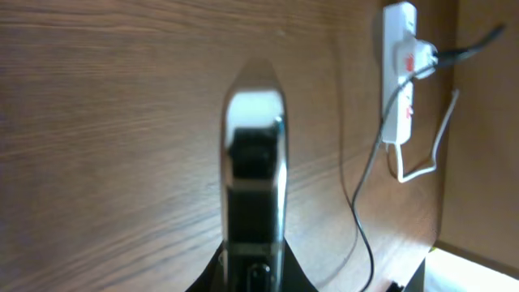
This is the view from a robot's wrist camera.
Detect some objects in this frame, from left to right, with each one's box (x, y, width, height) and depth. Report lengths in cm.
white power strip: [382, 2, 35, 142], 37.5 cm
white cable: [394, 89, 65, 94], 47.2 cm

